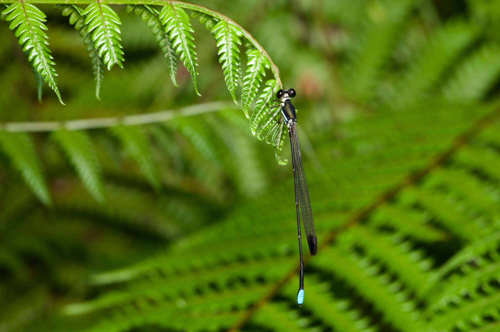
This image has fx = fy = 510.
distance from the surface at <330, 234> to the surface at <289, 246> is roughly 1 cm
The actual distance between the surface at <478, 203> and the surface at <346, 266> is close to 4 cm.
The damselfly has a depth from the camera of 12 cm.
The image puts the surface at <330, 234> at a depth of 13 cm.
The camera is separated from the surface at <346, 266> by 12 cm.
The estimated depth of the surface at <478, 203> from the camera is 12 cm.
From the lens, the surface at <289, 246> is about 12 cm away.
